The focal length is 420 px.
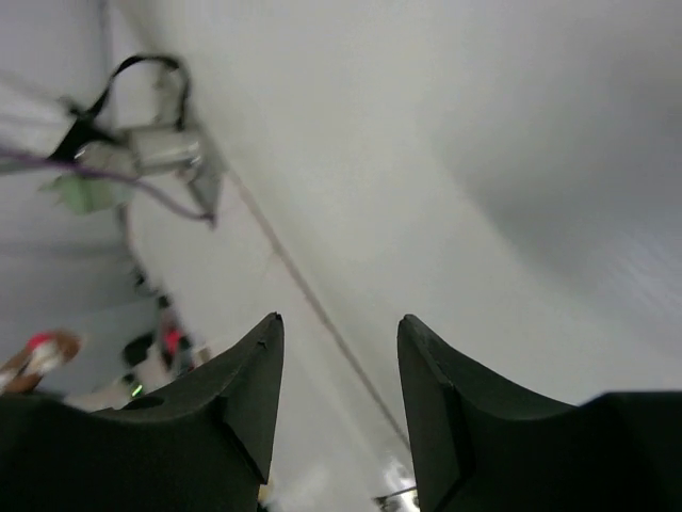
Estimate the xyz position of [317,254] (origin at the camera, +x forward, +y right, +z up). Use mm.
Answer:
(422, -32, 7)

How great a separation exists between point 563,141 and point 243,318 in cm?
50.8

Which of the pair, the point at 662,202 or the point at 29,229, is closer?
the point at 662,202

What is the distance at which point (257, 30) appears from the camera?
384mm

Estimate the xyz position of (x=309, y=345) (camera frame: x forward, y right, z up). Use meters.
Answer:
(0.483, -0.045, -0.096)

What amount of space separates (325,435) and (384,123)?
39.4cm

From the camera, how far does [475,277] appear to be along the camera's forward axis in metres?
0.280

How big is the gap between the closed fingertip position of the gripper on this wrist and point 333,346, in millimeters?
302

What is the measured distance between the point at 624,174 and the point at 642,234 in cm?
3.0

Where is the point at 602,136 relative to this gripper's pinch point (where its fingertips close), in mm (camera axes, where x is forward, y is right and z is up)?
(49, 124, 81)

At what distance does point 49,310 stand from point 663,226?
153.3 cm

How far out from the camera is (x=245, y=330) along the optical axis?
62.7 centimetres

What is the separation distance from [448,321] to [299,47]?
0.825ft

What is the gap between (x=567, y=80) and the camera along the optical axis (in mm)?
202

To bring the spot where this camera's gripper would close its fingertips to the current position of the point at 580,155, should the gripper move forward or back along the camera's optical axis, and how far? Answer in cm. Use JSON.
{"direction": "forward", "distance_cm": 5.9}

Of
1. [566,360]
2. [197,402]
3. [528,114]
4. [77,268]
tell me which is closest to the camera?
[197,402]

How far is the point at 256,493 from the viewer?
0.326 feet

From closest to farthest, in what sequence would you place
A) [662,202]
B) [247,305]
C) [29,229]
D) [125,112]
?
[662,202] → [247,305] → [125,112] → [29,229]

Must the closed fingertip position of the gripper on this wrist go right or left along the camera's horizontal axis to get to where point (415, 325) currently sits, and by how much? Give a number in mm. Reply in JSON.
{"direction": "right", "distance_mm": 23}

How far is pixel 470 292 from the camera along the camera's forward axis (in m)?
0.287

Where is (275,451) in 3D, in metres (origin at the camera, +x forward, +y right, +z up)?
(0.701, -0.123, -0.320)

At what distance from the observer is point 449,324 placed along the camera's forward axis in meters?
0.312

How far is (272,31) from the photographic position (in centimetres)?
36.8

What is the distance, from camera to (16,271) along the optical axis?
3.557ft

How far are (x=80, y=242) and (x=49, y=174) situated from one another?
263 mm

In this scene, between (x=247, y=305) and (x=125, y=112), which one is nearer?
(x=247, y=305)
